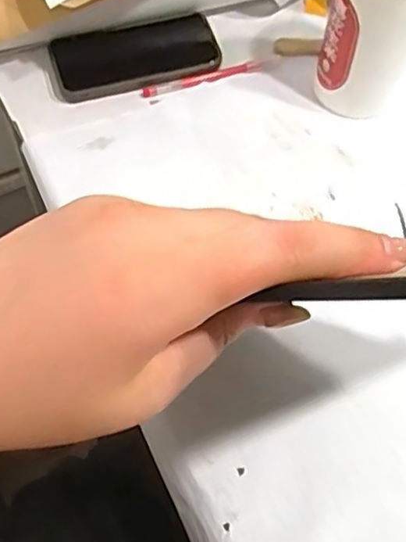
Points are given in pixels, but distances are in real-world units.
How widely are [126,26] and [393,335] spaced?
41.9cm

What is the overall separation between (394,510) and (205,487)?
13.6 cm

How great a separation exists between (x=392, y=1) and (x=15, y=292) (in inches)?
18.22

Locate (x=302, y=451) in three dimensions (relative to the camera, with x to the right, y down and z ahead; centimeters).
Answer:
(7.4, 13.7, 44.0)

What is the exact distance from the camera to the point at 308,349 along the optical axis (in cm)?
47.7

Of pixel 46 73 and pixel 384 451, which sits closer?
pixel 384 451

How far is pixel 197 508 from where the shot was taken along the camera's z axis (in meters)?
0.418

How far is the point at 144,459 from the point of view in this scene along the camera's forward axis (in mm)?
548

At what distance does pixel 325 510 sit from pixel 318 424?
0.065 meters

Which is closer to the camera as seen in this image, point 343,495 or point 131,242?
point 131,242

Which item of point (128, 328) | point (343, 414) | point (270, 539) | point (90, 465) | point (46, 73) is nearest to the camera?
point (128, 328)

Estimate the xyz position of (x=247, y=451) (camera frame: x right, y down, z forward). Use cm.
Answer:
(3.3, 13.7, 43.9)

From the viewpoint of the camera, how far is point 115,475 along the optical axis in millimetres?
544

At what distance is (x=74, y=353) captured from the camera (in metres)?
0.176

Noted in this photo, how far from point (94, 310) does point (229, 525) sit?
296 millimetres

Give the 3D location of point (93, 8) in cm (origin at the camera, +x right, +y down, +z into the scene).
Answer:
(-10.6, -24.1, 62.4)

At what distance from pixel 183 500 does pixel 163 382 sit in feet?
0.897

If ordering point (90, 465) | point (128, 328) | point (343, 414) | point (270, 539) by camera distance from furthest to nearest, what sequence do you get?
point (90, 465) → point (343, 414) → point (270, 539) → point (128, 328)

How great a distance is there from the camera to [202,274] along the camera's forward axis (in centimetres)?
17.4

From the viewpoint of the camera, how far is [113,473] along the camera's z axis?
54.5 centimetres

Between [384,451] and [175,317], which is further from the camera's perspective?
[384,451]

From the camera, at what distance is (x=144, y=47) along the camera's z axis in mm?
697

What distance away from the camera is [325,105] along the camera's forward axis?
632mm
